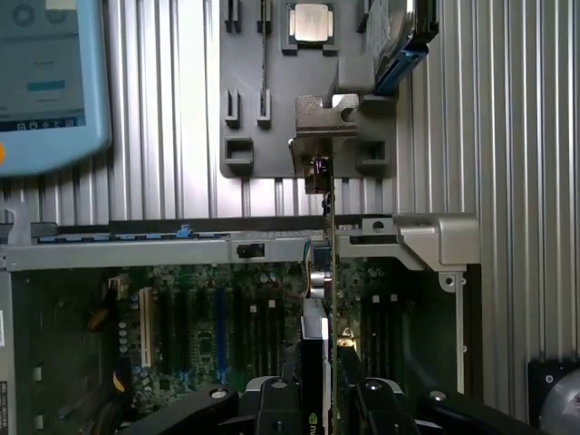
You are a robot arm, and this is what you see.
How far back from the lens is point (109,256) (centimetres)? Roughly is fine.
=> 25 centimetres
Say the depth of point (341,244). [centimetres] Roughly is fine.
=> 27 centimetres
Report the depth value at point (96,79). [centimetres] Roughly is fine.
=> 38 centimetres
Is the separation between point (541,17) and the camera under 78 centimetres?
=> Yes
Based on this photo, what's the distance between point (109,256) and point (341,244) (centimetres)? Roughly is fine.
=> 17 centimetres
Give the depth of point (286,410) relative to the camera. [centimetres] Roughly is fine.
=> 9 centimetres
